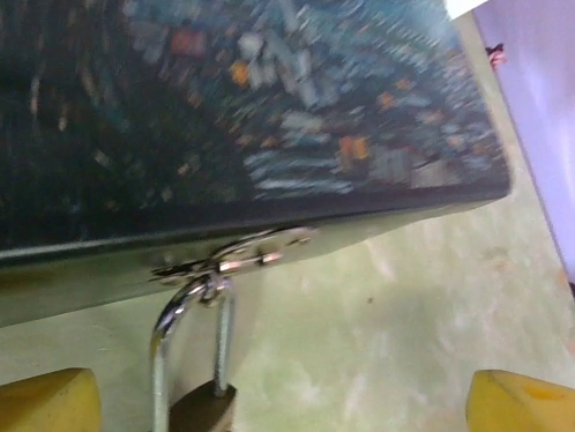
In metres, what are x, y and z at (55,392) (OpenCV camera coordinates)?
(-0.040, 0.030, 0.077)

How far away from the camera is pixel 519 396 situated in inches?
3.02

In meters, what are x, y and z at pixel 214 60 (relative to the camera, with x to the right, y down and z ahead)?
(-0.012, -0.026, 0.075)

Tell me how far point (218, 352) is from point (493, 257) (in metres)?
0.295

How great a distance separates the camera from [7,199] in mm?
46

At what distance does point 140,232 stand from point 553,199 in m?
0.592

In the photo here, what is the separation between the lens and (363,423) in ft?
0.637

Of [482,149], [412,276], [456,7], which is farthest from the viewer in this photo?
[456,7]

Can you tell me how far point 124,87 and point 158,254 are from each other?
2.4cm

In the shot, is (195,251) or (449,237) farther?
(449,237)

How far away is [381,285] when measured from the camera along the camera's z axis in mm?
237

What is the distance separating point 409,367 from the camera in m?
0.230

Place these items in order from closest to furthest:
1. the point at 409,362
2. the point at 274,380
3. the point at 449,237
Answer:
the point at 274,380 < the point at 409,362 < the point at 449,237

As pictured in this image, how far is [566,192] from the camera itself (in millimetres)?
534

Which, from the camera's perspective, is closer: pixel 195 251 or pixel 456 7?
pixel 195 251

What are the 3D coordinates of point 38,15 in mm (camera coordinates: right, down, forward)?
(-31, -25, 55)

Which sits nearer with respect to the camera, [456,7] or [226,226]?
[226,226]

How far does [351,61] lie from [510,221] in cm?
35.3

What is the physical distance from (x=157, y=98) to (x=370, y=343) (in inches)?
7.04

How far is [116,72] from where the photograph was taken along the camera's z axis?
0.061 metres

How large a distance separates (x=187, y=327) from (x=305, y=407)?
2.36 inches

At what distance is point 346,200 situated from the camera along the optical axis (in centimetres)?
8.8

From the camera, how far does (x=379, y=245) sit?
246mm
